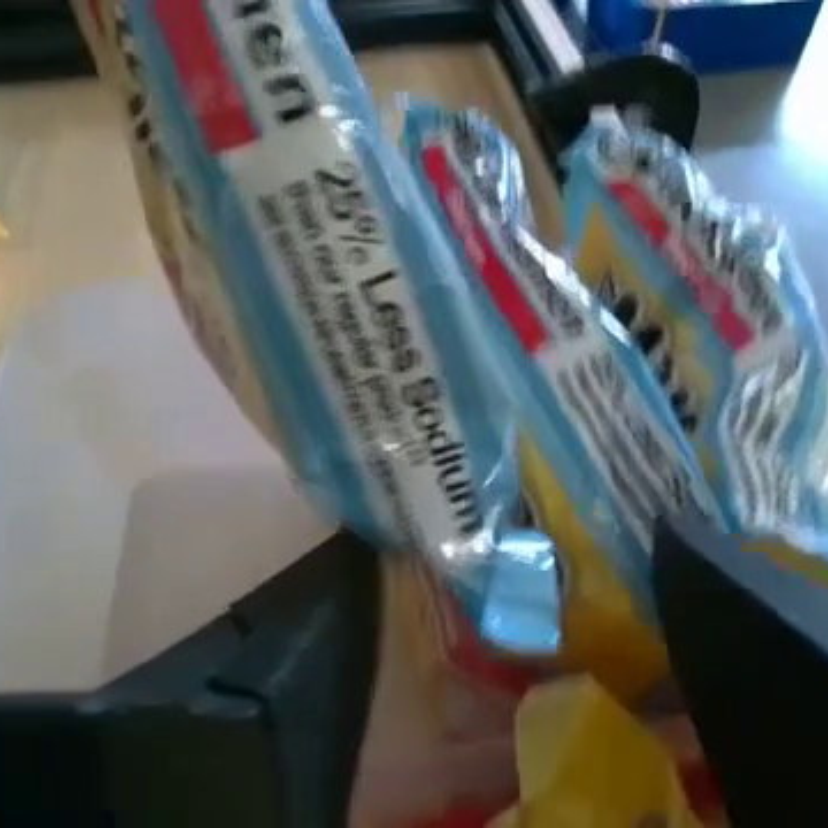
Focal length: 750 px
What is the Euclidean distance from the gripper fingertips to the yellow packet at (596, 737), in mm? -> 28mm
